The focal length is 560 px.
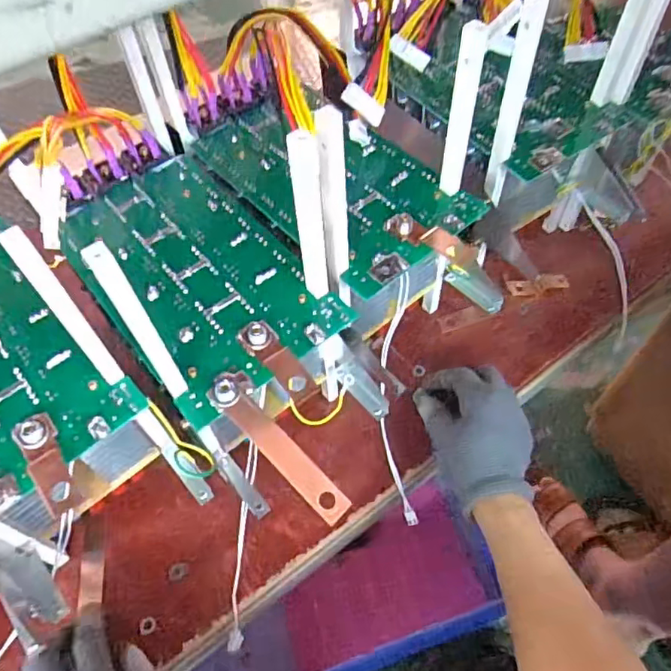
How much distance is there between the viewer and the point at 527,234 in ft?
2.153

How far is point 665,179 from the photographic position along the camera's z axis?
0.630 m

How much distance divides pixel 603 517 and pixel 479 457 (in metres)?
0.631

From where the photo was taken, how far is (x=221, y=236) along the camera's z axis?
0.431 meters

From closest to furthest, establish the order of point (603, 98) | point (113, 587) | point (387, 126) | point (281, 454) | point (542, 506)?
1. point (281, 454)
2. point (113, 587)
3. point (603, 98)
4. point (387, 126)
5. point (542, 506)

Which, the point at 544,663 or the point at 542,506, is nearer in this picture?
the point at 544,663

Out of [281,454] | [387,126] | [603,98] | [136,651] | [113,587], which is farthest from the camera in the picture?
[387,126]

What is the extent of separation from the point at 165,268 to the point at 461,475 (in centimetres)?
27.3

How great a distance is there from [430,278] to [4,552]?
402 millimetres

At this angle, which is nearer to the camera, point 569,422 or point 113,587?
point 113,587

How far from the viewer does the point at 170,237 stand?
43.2 centimetres

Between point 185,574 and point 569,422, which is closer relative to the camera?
point 185,574

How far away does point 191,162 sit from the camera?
480mm

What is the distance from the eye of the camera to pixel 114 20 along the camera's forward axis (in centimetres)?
10.1

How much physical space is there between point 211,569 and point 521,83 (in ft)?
1.471

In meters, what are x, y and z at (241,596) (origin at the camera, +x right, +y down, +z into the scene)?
(-0.073, 0.203, 0.443)

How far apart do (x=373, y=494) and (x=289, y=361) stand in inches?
7.38

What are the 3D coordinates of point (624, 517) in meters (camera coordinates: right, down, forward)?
(0.459, 0.289, 0.898)

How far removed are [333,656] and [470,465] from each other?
20.51 inches

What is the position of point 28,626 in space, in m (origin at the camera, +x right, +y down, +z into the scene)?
(-0.201, 0.190, 0.372)

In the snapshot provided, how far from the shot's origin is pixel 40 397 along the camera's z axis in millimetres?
361

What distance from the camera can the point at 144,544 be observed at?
1.549ft

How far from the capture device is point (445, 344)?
1.890ft
